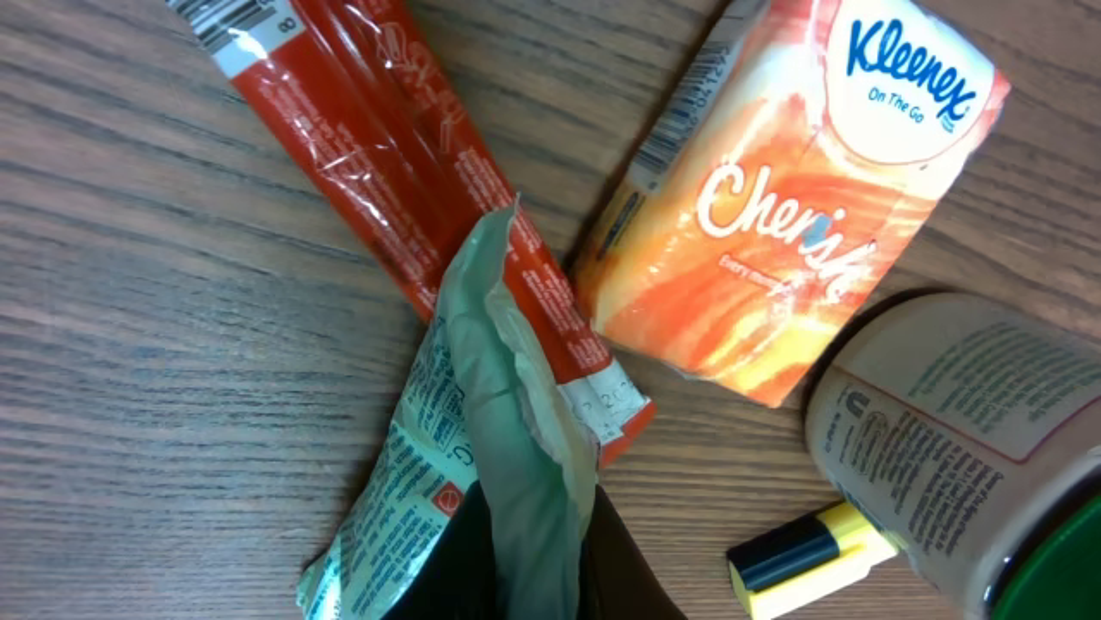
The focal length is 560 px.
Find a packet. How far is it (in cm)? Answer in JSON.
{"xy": [828, 119], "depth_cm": 9.7}
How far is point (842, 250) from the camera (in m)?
0.109
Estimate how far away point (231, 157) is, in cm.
9.7
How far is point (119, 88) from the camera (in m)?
0.089
